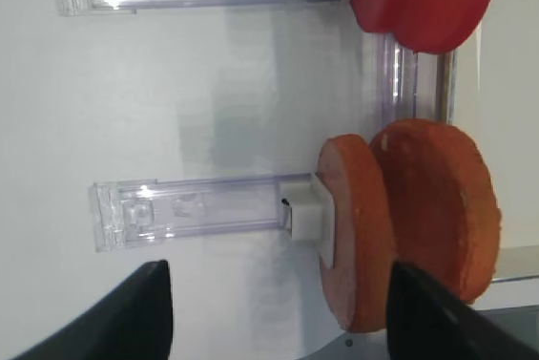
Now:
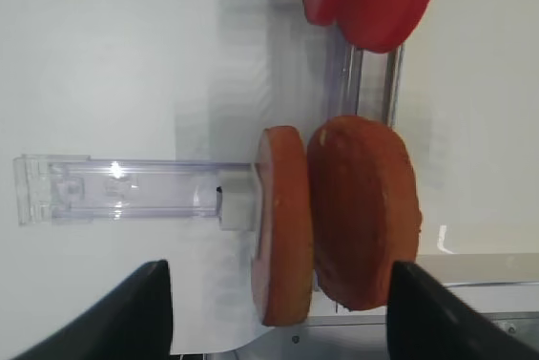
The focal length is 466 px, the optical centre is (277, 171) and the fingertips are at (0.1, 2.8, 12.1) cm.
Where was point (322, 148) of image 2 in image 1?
[385, 153]
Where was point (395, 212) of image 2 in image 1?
[475, 211]
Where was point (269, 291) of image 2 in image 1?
[356, 298]
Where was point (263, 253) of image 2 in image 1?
[342, 261]
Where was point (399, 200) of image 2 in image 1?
[477, 199]
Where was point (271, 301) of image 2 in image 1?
[359, 307]
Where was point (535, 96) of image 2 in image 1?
out of view
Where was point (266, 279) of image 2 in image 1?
[351, 286]
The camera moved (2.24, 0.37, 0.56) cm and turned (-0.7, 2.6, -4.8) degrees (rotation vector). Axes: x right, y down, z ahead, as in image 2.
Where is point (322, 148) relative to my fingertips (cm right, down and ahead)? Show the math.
Same point in image 1: (385, 153)
Lens distortion: small
Corrected for the turn = (385, 153) rotated by (0.7, -2.6, 4.8) degrees = (364, 156)
Shift in x = 364 - 322 = 42 px
Pixels from centre = 364 - 277 = 87 px
Depth = (focal length · move right - pixels from centre · move ahead) / shift = (466 · 2.24 - 87 · 0.56) / 42 = (1043.84 - 48.72) / 42 = 995.12 / 42 = 23.7 cm
Right of the camera = (x - centre x) · depth / focal length = (322 - 277) · 23.7 / 466 = 2.3 cm
Down from the camera = (y - centre y) · depth / focal length = (148 - 171) · 23.7 / 466 = -1.2 cm
Offset = (right, down, depth) - fingertips = (2.3, -1.2, 23.7) - (0.1, 2.8, 12.1) = (2.2, -4.0, 11.6) cm
Would the fingertips close on that exact spot? no
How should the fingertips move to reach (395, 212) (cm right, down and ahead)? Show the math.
Same point in image 1: (475, 211)
Lens distortion: small
Corrected for the turn = (475, 211) rotated by (0.7, -2.6, 4.8) degrees = (447, 220)
Shift in x = 447 - 395 = 52 px
Pixels from centre = 447 - 277 = 170 px
Depth = (focal length · move right - pixels from centre · move ahead) / shift = (466 · 2.24 - 170 · 0.56) / 52 = (1043.84 - 95.2) / 52 = 948.64 / 52 = 18.2 cm
Right of the camera = (x - centre x) · depth / focal length = (395 - 277) · 18.2 / 466 = 4.6 cm
Down from the camera = (y - centre y) · depth / focal length = (212 - 171) · 18.2 / 466 = 1.6 cm
Offset = (right, down, depth) - fingertips = (4.6, 1.6, 18.2) - (0.1, 2.8, 12.1) = (4.5, -1.2, 6.1) cm
Would the fingertips close on that exact spot? no
